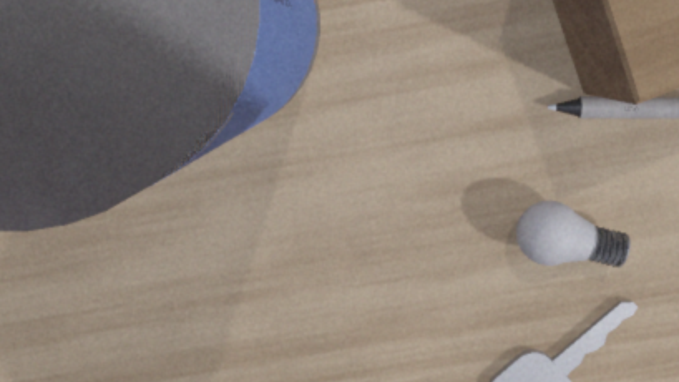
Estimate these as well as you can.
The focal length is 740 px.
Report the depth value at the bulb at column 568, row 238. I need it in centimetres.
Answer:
~22.3 cm
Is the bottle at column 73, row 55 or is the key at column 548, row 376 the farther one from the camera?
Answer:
The key
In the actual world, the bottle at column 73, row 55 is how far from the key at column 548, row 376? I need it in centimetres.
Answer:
~20.8 cm
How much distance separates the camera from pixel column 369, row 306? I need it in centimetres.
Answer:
~25.2 cm
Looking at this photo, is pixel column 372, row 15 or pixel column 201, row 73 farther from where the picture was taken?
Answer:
Pixel column 372, row 15
